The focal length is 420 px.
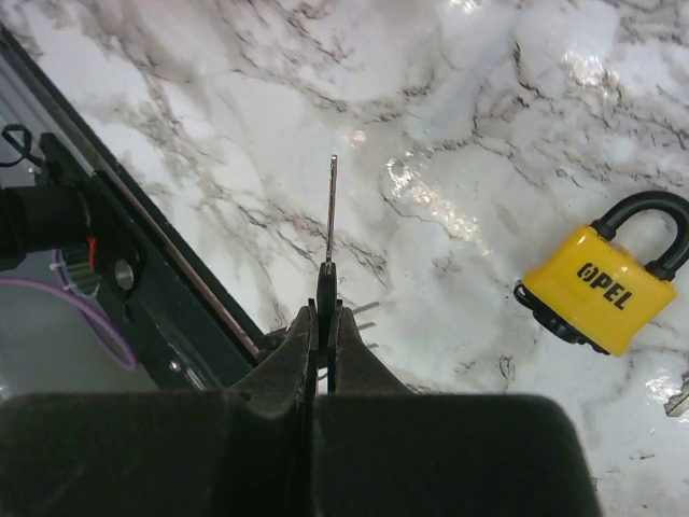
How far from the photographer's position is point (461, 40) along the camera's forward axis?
204 mm

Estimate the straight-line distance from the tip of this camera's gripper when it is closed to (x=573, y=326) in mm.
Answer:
102

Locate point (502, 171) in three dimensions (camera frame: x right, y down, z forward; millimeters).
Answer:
(75, -43, 205)

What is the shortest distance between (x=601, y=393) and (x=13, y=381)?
82.5 centimetres

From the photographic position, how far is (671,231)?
0.567 ft

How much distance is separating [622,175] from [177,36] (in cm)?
30.8

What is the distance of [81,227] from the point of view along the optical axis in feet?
1.344

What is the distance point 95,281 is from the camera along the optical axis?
0.453 metres

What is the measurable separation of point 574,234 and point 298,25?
0.644ft

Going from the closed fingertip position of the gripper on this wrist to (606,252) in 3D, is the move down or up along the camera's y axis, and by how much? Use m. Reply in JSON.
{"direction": "up", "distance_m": 0.023}

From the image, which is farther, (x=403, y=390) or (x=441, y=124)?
(x=441, y=124)

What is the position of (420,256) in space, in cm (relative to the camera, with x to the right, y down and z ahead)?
(4.1, -0.2, 23.8)

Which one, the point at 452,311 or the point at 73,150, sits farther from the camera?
the point at 73,150

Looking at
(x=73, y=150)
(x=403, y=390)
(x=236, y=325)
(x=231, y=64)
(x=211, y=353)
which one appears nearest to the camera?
(x=403, y=390)

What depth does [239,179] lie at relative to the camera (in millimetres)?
305

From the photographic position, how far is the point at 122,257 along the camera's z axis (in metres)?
0.401

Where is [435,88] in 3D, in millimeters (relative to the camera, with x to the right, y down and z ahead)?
(45, -88, 215)

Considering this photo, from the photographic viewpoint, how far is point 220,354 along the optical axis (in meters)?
0.359

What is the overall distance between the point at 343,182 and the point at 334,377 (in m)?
0.184

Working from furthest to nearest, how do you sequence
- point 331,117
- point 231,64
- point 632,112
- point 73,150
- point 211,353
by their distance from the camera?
point 73,150 → point 211,353 → point 231,64 → point 331,117 → point 632,112

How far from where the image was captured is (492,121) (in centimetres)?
20.3

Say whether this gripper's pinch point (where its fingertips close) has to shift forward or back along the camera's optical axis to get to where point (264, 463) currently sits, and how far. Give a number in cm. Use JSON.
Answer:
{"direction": "back", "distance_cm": 9.9}

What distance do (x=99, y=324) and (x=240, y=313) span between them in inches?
9.08

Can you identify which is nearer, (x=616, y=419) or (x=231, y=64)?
(x=616, y=419)

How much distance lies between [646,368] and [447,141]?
0.141 metres

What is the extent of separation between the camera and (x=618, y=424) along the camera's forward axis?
198 mm

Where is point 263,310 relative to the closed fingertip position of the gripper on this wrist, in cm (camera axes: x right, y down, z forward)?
(-5.7, 1.8, 16.8)
